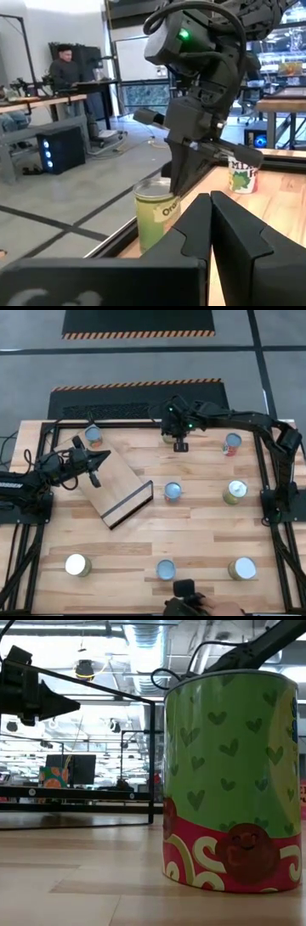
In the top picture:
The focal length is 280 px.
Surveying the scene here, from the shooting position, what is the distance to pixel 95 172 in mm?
3444

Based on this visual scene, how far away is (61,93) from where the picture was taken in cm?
384.0

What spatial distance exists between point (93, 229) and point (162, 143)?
8.180ft

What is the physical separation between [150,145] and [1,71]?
2.965 meters

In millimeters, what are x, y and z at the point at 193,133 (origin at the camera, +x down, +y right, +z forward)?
(-23, 48, 324)

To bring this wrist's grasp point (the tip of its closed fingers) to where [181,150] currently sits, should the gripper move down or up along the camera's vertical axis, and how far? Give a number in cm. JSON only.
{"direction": "up", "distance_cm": 2.4}

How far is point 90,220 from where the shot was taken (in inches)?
90.85

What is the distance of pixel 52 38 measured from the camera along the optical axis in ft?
16.670

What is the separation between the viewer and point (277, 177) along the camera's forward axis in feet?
2.062

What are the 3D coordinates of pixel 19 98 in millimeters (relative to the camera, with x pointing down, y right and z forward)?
(-695, -1682, 3682)

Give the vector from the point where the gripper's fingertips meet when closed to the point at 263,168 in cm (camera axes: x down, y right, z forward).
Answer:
(2.0, 26.3, 57.2)

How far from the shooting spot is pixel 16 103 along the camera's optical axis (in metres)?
3.376

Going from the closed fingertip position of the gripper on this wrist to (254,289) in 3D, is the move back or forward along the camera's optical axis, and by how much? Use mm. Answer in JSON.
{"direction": "back", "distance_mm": 51}

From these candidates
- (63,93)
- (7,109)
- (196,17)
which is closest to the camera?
(196,17)

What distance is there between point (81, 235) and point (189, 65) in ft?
6.519

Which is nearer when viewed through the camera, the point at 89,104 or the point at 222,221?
the point at 222,221

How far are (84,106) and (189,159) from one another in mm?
4077

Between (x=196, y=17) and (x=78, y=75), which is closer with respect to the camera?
(x=196, y=17)

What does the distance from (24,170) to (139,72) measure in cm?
295.9

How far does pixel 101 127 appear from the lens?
16.633 ft

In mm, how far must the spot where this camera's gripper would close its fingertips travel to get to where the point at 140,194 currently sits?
277

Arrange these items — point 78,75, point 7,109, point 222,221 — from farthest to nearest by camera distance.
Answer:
point 78,75
point 7,109
point 222,221

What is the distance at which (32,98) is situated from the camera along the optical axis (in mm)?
3626

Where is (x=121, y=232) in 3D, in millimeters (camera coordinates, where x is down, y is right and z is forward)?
(128, -49, 452)

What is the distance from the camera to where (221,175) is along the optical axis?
674 mm

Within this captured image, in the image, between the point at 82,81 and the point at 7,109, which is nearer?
the point at 7,109

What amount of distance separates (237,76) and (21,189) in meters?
3.220
